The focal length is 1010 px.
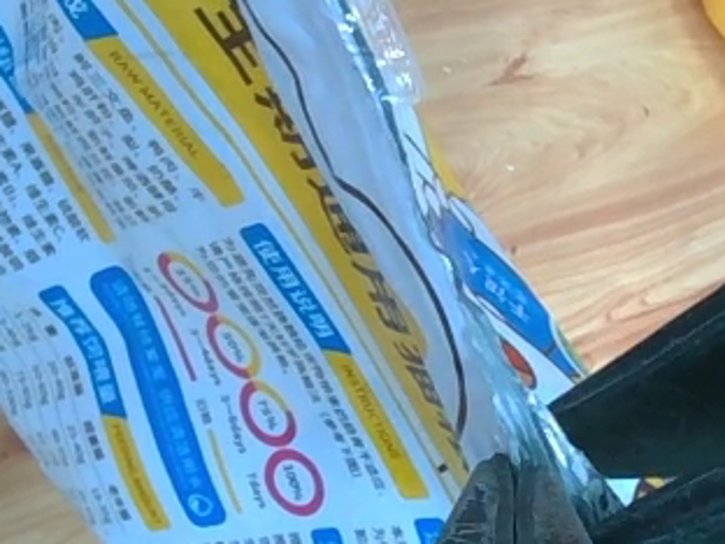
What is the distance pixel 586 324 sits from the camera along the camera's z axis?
49.8 cm

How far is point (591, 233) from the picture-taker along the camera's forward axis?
1.630 feet

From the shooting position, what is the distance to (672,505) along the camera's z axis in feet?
0.425

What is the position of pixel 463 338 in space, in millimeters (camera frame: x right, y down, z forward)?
(14, 9, 137)

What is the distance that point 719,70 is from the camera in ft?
1.748

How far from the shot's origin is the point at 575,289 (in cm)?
49.4

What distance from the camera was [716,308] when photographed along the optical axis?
146 millimetres

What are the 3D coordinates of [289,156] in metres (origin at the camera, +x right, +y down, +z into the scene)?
(-0.010, -0.016, 0.152)

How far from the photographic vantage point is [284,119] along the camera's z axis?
14.8cm

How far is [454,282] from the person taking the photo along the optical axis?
13.4 cm

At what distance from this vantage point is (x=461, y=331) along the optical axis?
0.448 feet
